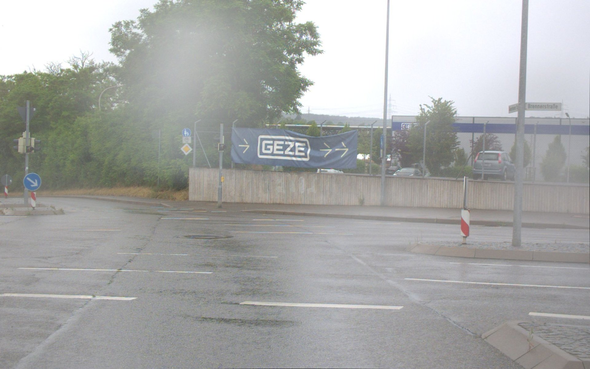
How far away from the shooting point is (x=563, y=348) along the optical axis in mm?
8275

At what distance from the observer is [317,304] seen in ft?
39.3

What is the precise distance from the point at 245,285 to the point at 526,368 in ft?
20.6

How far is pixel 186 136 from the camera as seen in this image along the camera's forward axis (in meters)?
53.1

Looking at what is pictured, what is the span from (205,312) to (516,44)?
10.6 m

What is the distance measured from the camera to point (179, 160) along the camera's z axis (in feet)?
174

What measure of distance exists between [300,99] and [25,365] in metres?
41.8

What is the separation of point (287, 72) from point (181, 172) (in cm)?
807

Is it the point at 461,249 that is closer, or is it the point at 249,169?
the point at 461,249

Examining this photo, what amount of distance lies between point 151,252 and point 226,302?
7.42 meters

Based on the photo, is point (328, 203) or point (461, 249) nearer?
point (461, 249)

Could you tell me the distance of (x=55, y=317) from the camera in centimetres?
1082

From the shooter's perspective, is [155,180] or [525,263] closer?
[525,263]

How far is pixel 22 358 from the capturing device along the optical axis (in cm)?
849

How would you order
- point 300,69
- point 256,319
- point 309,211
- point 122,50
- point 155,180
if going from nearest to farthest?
point 256,319 < point 309,211 < point 300,69 < point 155,180 < point 122,50

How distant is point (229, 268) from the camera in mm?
16347

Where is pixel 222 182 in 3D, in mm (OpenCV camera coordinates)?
(-3107, 58, 46033)

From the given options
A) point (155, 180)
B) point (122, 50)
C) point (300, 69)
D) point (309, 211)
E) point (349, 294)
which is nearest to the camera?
point (349, 294)

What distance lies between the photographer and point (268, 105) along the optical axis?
48.6 m

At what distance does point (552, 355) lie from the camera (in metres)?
7.97

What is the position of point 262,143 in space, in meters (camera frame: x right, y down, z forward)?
(-1.27, -1.55, 44.43)

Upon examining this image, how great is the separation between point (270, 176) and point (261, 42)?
6.88 metres

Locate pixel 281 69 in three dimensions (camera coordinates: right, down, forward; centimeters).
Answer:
(-53, -501, 4775)
